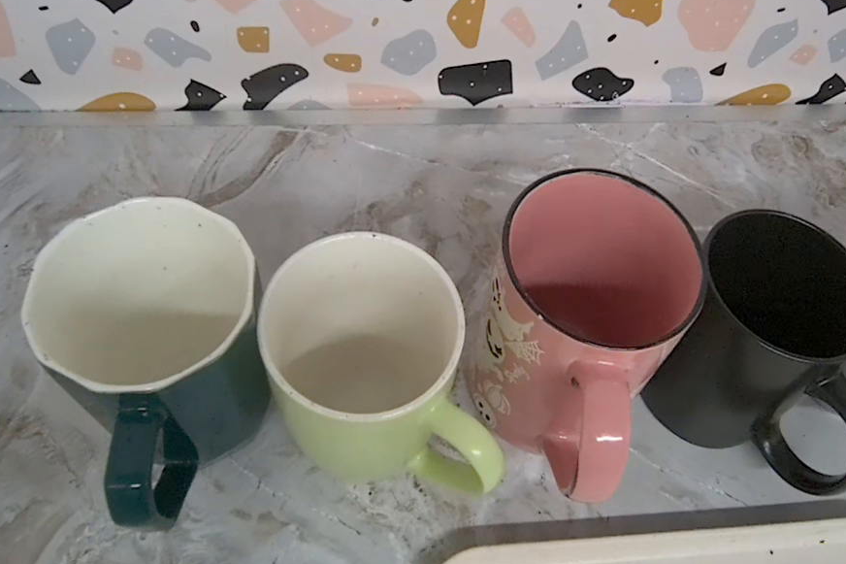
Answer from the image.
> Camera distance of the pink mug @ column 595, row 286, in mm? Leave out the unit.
336
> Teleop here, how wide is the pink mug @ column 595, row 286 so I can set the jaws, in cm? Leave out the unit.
7.3
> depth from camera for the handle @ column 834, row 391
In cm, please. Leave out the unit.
29.6
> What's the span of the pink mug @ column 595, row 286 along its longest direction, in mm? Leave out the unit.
135
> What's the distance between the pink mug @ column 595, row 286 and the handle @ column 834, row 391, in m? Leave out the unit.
0.116
